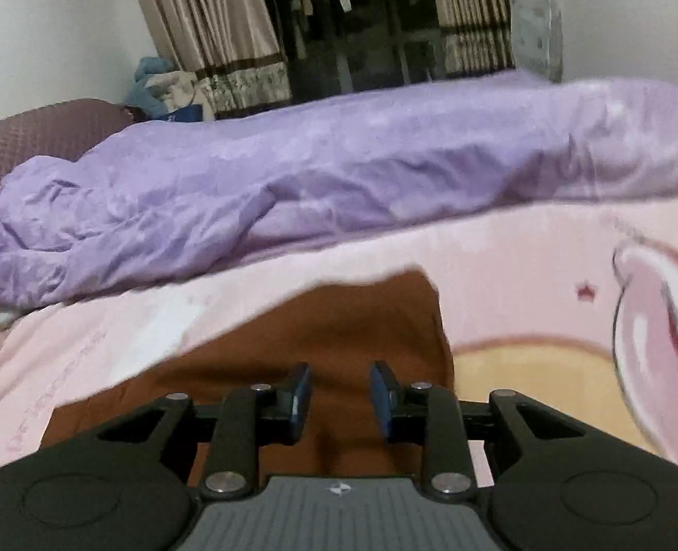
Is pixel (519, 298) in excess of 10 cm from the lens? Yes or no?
yes

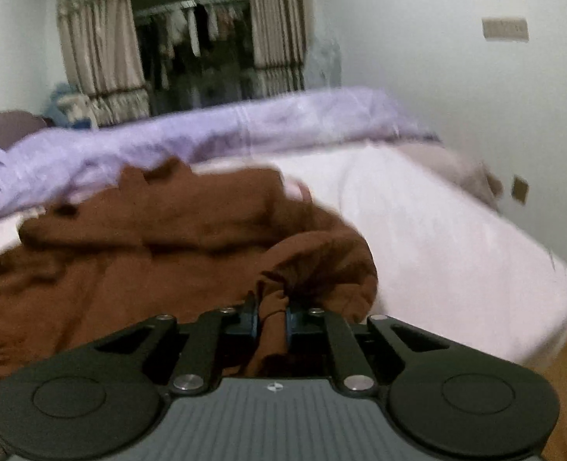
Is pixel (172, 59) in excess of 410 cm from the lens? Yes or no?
no

